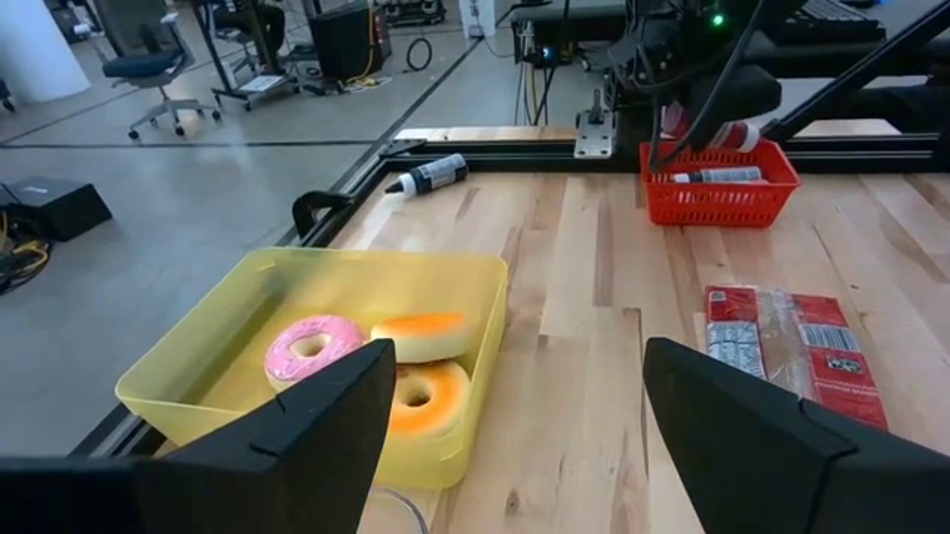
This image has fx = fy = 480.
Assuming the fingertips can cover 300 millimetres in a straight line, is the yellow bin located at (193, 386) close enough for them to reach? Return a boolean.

false

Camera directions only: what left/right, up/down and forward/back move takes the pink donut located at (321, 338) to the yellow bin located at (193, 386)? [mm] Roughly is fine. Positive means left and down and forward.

100, 37, -19

